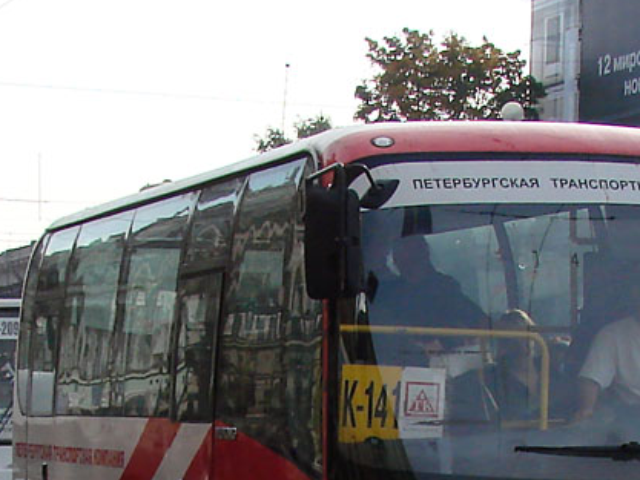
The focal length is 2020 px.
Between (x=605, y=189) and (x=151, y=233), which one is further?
(x=151, y=233)

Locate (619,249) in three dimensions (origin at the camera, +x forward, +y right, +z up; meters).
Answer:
(8.39, 1.25, -0.04)

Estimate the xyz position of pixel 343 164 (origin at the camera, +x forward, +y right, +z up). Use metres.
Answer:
(8.41, 0.10, 0.31)

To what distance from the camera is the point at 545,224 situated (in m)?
8.34

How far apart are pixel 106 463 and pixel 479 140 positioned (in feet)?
12.7

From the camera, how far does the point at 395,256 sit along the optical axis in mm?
8216

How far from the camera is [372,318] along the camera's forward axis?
8136mm

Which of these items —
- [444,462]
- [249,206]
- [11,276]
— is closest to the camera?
[444,462]

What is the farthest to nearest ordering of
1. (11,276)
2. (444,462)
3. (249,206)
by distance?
(11,276)
(249,206)
(444,462)

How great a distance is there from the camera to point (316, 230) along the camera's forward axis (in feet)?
26.3

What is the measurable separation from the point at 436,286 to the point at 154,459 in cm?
290

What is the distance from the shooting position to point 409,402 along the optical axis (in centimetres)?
799

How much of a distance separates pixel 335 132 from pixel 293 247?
0.54 m

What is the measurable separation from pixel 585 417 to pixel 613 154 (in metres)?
1.27

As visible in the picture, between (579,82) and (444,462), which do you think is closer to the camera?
(444,462)

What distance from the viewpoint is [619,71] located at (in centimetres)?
6143

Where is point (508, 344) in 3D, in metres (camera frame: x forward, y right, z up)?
(8.06, 0.75, -0.42)

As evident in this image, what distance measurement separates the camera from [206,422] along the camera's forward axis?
32.1 ft

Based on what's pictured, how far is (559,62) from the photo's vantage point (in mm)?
67997

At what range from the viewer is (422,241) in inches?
325

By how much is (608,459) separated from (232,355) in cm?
228

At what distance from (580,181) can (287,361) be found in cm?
147

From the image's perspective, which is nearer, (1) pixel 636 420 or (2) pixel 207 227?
(1) pixel 636 420
